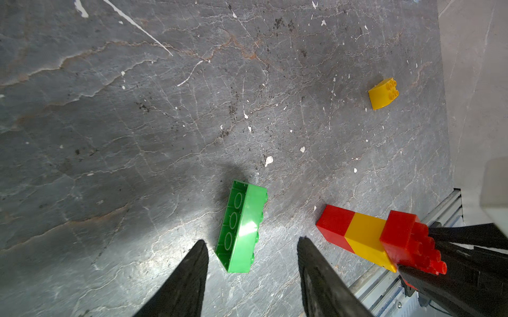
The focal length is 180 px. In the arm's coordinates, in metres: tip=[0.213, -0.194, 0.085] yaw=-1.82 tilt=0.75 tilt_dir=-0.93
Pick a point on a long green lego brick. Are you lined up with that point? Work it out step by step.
Long green lego brick: pixel (239, 237)
Spot straight below the gripper: (212, 218)
Gap right in the image ≈ 0.012 m
Gap up in the image ≈ -0.007 m
Image right, in the arm's axes = (cos(yaw), sin(yaw)) = (cos(-1.82), sin(-1.82)) = (-0.247, -0.969)
Image up, in the arm's axes = (-sin(yaw), cos(yaw)) = (0.969, -0.247)
Move = gap right × image right + gap up × image up = 0.012 × (-0.247, -0.969) + (-0.007) × (0.969, -0.247) = (-0.010, -0.010) m
Goal = tip + move = (0.213, -0.194) + (-0.010, -0.010) = (0.203, -0.204) m
Distance to move = √((-0.010)² + (-0.010)²) = 0.014 m
Lined up (within 0.02 m)? 0.014 < 0.02, so yes
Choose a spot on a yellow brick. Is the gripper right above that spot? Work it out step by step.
Yellow brick: pixel (364, 231)
Spot straight below the gripper: (212, 218)
Gap right in the image ≈ 0.139 m
Gap up in the image ≈ -0.017 m
Image right, in the arm's axes = (cos(yaw), sin(yaw)) = (cos(-1.82), sin(-1.82)) = (-0.247, -0.969)
Image up, in the arm's axes = (-sin(yaw), cos(yaw)) = (0.969, -0.247)
Move = gap right × image right + gap up × image up = 0.139 × (-0.247, -0.969) + (-0.017) × (0.969, -0.247) = (-0.051, -0.130) m
Goal = tip + move = (0.213, -0.194) + (-0.051, -0.130) = (0.162, -0.324) m
Distance to move = √((-0.051)² + (-0.130)²) = 0.140 m
Lined up (within 0.02 m)? 0.140 ≥ 0.02, so no
